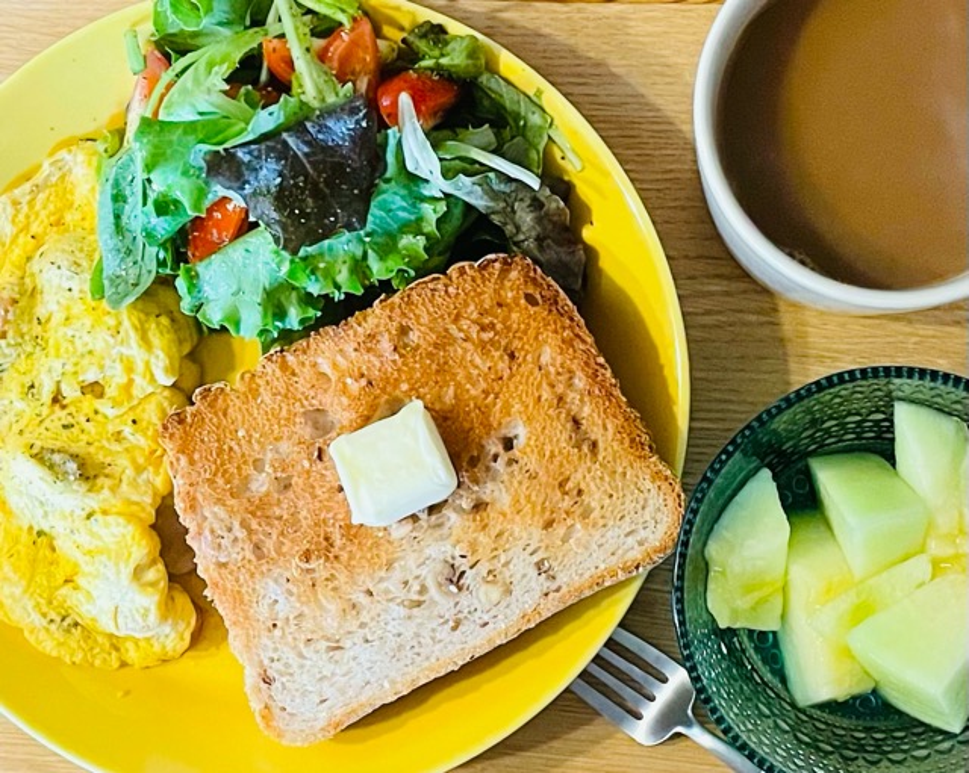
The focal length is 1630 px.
how far the lettuce leaf @ (x=503, y=204) from the cherry tomato half @ (x=355, y=56)
Roughly 2.2in.

Edge to edge, how wide is the cherry tomato half @ (x=355, y=56)?
0.8in wide.

How wide should I open the fingers to get around the pat of butter?
Maybe 1.1in.

Tell me how far into the scene the lettuce leaf @ (x=503, y=204) sits, measured from the camera.
17.1in or so.

What would you say the width of the buttered toast is?
4.7in wide.

How long is the melon chunk @ (x=801, y=604), measured along its longest visible side?
My estimate is 1.9in.

